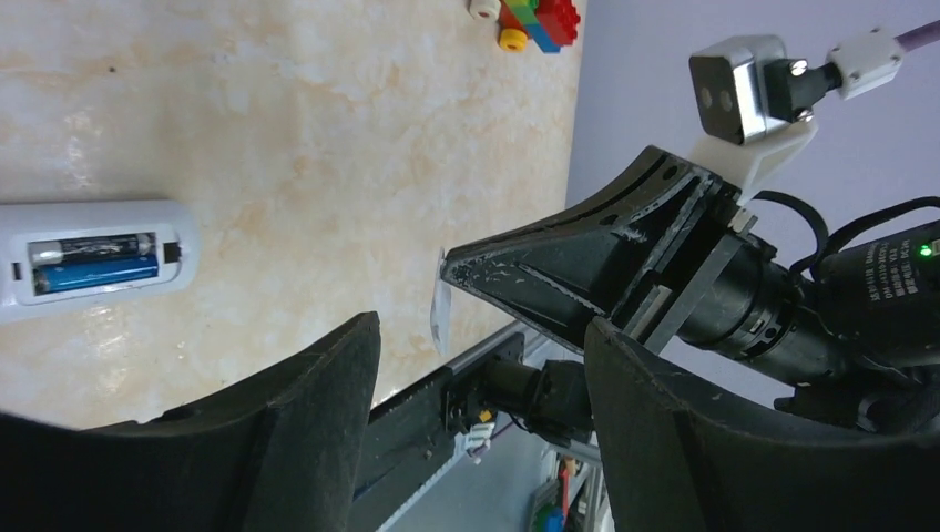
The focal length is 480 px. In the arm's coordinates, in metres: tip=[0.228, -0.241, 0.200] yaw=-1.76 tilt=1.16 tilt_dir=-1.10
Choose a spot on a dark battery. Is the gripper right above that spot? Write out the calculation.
Dark battery: at (95, 248)
Where the gripper would land: (173, 259)
Gap right in the image ≈ -0.031 m
Gap up in the image ≈ 0.011 m
Image right, in the arm's axes = (cos(yaw), sin(yaw)) = (cos(-1.76), sin(-1.76)) = (-0.188, -0.982)
Image up, in the arm's axes = (-sin(yaw), cos(yaw)) = (0.982, -0.188)
Move = gap right × image right + gap up × image up = -0.031 × (-0.188, -0.982) + 0.011 × (0.982, -0.188) = (0.017, 0.028) m
Goal = tip + move = (0.228, -0.241) + (0.017, 0.028) = (0.245, -0.213) m
Length of the move = √(0.017² + 0.028²) = 0.033 m
Lined up (within 0.02 m)? 0.033 ≥ 0.02, so no
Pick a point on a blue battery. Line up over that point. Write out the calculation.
Blue battery: at (57, 277)
Where the gripper would land: (173, 259)
Gap right in the image ≈ -0.045 m
Gap up in the image ≈ 0.004 m
Image right, in the arm's axes = (cos(yaw), sin(yaw)) = (cos(-1.76), sin(-1.76)) = (-0.188, -0.982)
Image up, in the arm's axes = (-sin(yaw), cos(yaw)) = (0.982, -0.188)
Move = gap right × image right + gap up × image up = -0.045 × (-0.188, -0.982) + 0.004 × (0.982, -0.188) = (0.012, 0.043) m
Goal = tip + move = (0.228, -0.241) + (0.012, 0.043) = (0.240, -0.198) m
Length of the move = √(0.012² + 0.043²) = 0.045 m
Lined up to begin with (within 0.02 m)? 0.045 ≥ 0.02, so no
